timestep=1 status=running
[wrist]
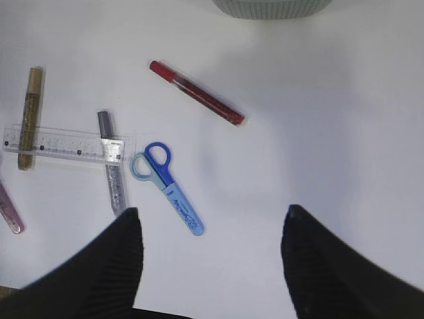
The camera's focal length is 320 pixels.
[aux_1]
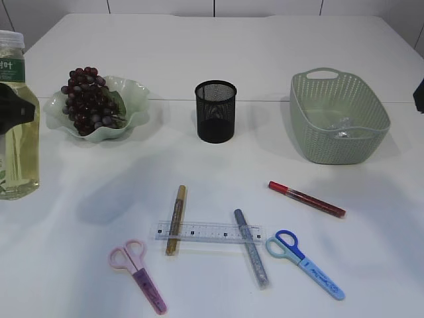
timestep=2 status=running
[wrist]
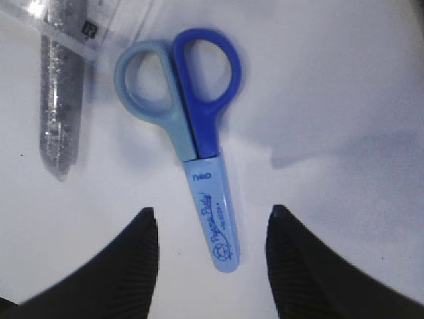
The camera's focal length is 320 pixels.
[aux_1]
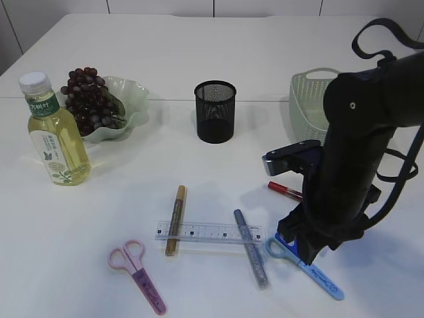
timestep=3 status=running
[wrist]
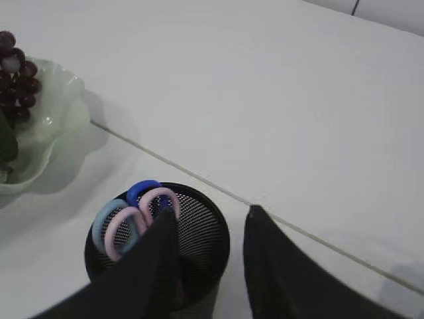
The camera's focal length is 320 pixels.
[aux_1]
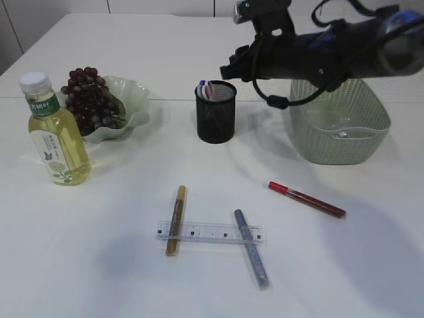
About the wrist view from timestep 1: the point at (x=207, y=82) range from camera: 39cm
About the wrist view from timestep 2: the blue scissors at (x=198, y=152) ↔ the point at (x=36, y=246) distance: 11cm
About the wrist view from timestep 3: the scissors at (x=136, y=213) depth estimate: 19cm
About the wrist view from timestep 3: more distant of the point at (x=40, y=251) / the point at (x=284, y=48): the point at (x=284, y=48)
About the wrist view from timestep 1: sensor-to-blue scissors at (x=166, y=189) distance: 39cm
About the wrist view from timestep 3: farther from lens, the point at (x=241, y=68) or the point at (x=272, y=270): the point at (x=241, y=68)
